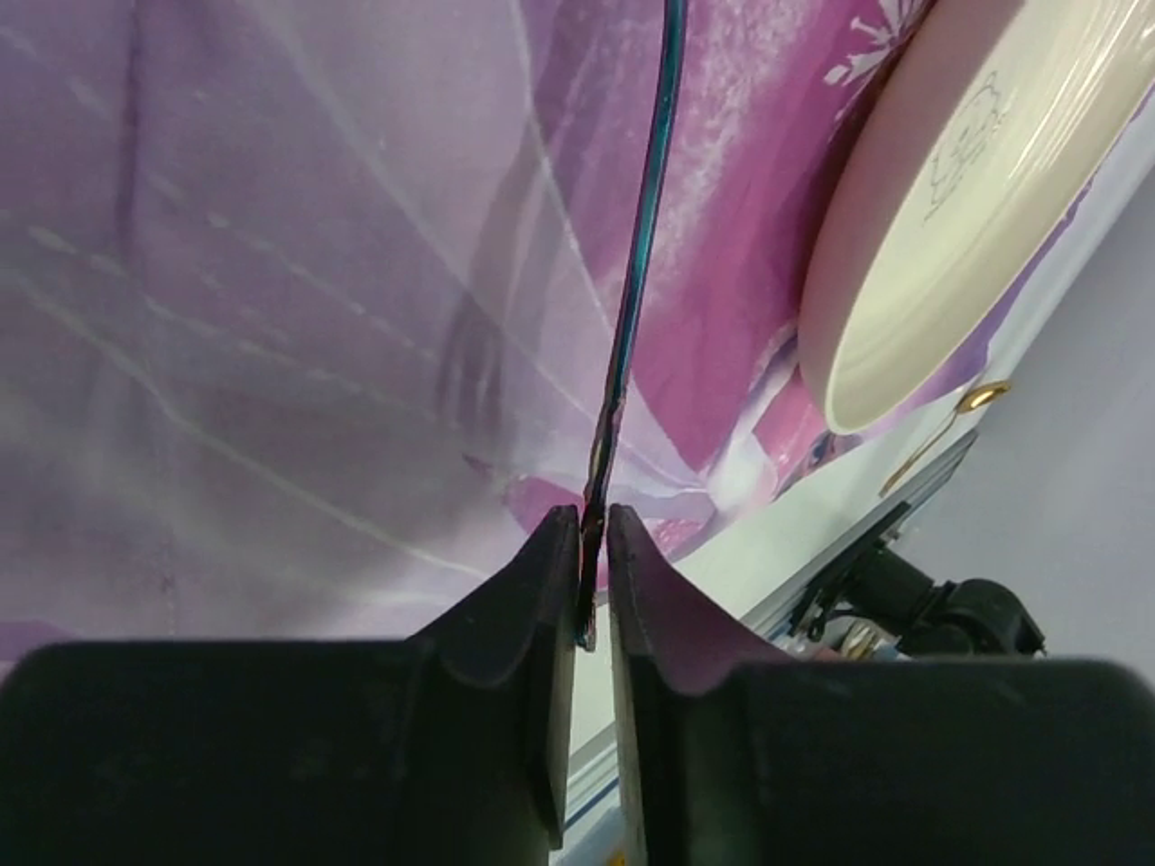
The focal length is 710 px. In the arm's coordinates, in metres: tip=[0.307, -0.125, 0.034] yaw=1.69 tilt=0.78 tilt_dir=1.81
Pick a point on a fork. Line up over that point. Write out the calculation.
Fork: at (632, 307)
Where the gripper would land: (534, 478)
Error right in the picture ≈ 0.016 m
Error up in the picture ≈ 0.045 m
Picture right, in the arm's axes = (cos(yaw), sin(yaw)) = (cos(1.69), sin(1.69)) = (-0.119, 0.993)
Picture up, in the arm's axes = (-sin(yaw), cos(yaw)) = (-0.993, -0.119)
Move = error right × picture right + error up × picture up = 0.016 × (-0.119, 0.993) + 0.045 × (-0.993, -0.119) = (-0.047, 0.011) m
Goal = tip + move = (0.307, -0.125) + (-0.047, 0.011) = (0.260, -0.114) m
Length of the move = √((-0.047)² + 0.011²) = 0.048 m
Lined up before the move (within 0.02 m)? 0.048 ≥ 0.02, so no
